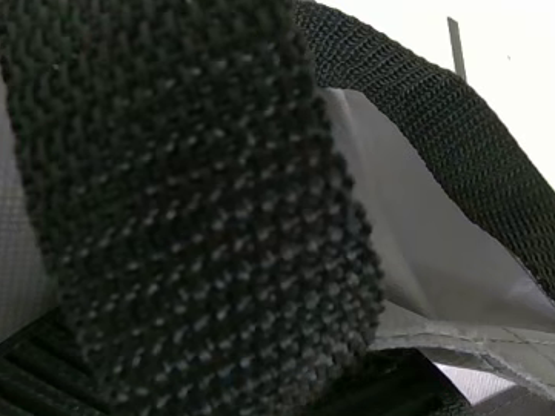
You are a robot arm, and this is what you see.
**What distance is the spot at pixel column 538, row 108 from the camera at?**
Close to 0.635 m.

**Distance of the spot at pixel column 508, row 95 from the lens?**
0.601 m or so.

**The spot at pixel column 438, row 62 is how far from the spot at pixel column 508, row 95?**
The distance is about 0.108 m.

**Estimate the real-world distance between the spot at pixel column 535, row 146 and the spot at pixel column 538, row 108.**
Around 0.048 m.

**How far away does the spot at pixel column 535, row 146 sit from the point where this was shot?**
It's 0.615 m away.

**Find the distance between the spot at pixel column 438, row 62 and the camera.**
Close to 0.537 m.

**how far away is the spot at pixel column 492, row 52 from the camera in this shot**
I'd estimate 0.598 m.

